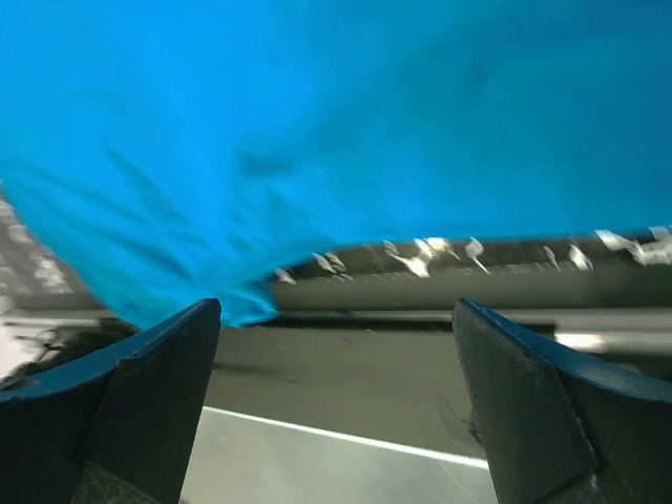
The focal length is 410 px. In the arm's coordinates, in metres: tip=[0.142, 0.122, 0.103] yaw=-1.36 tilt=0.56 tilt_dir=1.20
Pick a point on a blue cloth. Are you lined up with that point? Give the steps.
Blue cloth: pixel (315, 126)
Where the gripper would land: (418, 207)
Gap right in the picture ≈ -0.061 m
Gap up in the picture ≈ 0.037 m
Picture right, in the arm's axes = (cos(yaw), sin(yaw)) = (cos(-1.36), sin(-1.36)) = (0.209, -0.978)
Picture up, in the arm's axes = (-sin(yaw), cos(yaw)) = (0.978, 0.209)
Move = gap right * picture right + gap up * picture up = -0.061 * (0.209, -0.978) + 0.037 * (0.978, 0.209) = (0.023, 0.067) m
Target = tip + move = (0.142, 0.122) + (0.023, 0.067) = (0.165, 0.189) m
Length of the move = sqrt(0.023^2 + 0.067^2) = 0.071 m
Lined up (within 0.02 m)? 0.071 >= 0.02, so no
